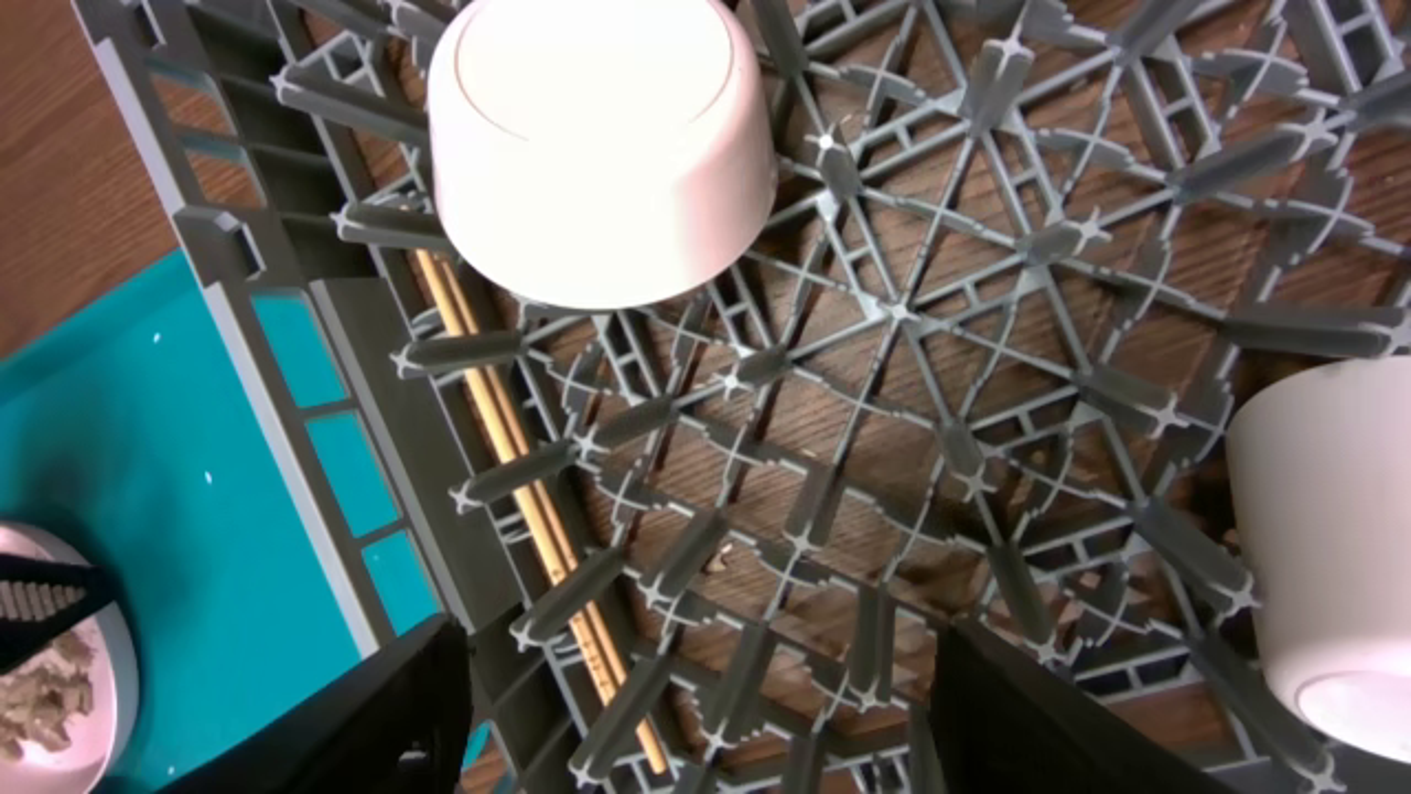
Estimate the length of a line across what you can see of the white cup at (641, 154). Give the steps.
Actual size: about 10.2 cm
Opposite edges: (433, 154), (772, 154)
Size in the image = 772 - 433 = 339 px
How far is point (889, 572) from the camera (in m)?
0.300
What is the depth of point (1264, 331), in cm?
22.6
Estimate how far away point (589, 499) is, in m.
0.333
